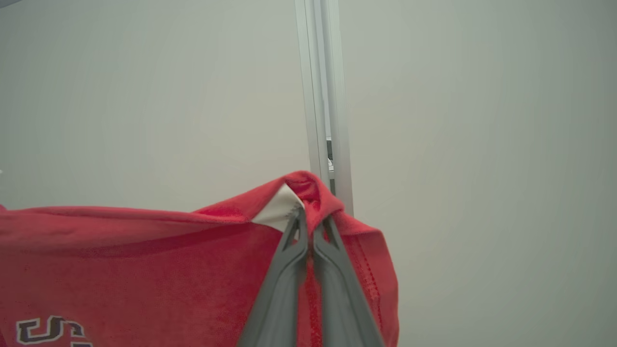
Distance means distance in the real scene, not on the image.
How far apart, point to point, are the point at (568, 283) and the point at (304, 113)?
Around 533 mm.
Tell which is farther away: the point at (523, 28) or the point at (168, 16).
That's the point at (168, 16).
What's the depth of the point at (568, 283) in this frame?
Close to 374 mm.
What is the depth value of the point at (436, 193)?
Depth: 421 mm.
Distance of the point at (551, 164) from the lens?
Depth: 369 mm.
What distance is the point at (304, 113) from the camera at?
Its depth is about 433 mm.
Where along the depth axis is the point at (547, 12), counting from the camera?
346 mm from the camera.
